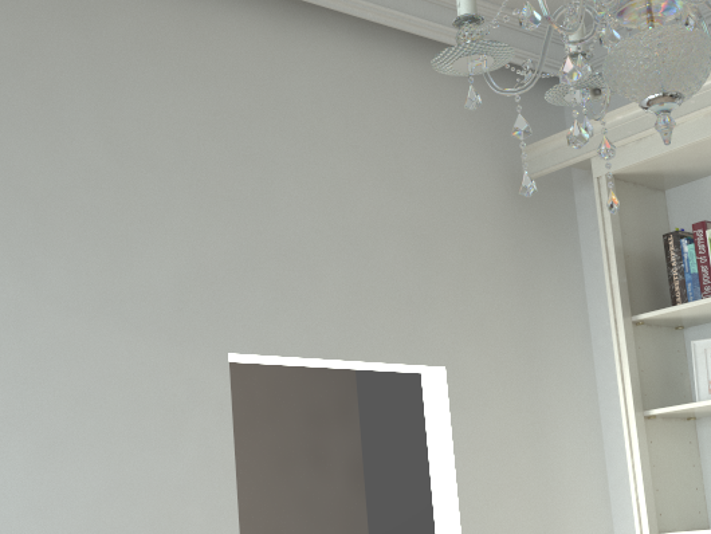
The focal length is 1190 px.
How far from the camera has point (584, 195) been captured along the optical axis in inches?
187

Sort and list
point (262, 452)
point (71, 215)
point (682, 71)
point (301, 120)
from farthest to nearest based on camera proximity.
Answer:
point (262, 452)
point (301, 120)
point (71, 215)
point (682, 71)

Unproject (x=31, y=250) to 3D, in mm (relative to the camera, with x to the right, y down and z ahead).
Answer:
(-865, -45, 3149)

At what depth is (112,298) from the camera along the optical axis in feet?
10.7

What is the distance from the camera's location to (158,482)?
3232 millimetres

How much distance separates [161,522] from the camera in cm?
321

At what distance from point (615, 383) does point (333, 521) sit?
1.75 meters

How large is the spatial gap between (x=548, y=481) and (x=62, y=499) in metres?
1.93

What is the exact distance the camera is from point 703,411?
13.2ft

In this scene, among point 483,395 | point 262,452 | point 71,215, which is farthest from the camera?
point 262,452

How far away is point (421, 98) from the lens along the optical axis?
432 centimetres

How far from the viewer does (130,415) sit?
3225mm

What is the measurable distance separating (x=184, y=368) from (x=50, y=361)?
42cm

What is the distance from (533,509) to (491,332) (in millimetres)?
643

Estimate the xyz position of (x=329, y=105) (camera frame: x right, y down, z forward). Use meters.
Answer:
(-0.09, -0.54, 4.01)

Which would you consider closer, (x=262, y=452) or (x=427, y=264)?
(x=427, y=264)

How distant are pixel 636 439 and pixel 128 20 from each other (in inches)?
83.3

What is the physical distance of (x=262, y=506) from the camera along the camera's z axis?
17.8ft

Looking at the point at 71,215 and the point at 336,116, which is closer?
the point at 71,215

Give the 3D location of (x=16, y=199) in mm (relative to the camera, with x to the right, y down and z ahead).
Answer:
(-905, -181, 3157)

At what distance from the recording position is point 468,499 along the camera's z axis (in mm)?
4000

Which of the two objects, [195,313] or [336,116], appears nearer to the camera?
[195,313]

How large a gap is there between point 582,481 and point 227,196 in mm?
1772
